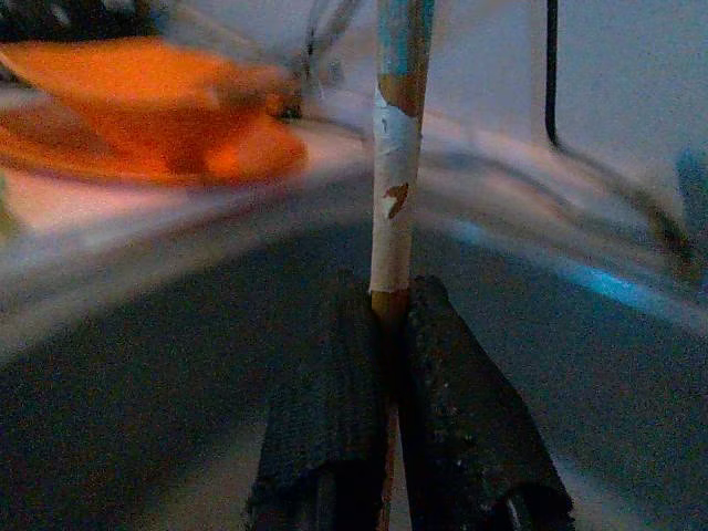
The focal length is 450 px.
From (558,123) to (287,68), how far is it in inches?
10.83

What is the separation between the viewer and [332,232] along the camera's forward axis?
0.305 metres

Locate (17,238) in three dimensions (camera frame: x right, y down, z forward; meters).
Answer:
(-0.166, -0.011, 0.221)

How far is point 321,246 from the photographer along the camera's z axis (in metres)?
0.302

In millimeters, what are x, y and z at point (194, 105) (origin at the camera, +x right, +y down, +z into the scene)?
(-91, -90, 257)

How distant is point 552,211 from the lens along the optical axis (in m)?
0.350

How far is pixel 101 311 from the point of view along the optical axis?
0.197 m

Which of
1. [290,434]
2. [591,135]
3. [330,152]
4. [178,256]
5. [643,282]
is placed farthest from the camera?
[330,152]

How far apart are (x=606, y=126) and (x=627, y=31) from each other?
62mm

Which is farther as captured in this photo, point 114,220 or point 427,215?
point 427,215

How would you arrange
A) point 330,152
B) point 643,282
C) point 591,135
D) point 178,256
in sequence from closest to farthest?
point 178,256
point 643,282
point 591,135
point 330,152

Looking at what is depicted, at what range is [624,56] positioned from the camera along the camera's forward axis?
30.7 centimetres

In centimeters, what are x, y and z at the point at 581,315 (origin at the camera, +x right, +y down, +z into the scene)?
(15.1, 3.6, 29.1)

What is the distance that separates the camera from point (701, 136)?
298 millimetres

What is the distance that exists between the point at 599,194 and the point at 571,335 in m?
0.115

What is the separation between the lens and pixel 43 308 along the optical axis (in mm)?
185

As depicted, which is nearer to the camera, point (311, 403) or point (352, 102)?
point (311, 403)

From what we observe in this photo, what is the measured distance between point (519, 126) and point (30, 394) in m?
0.366

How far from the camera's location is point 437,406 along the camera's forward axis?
0.064 metres

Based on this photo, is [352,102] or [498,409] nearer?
[498,409]

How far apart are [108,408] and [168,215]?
0.112 m

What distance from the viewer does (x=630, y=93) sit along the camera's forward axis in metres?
0.312

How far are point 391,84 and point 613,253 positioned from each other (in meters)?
0.292
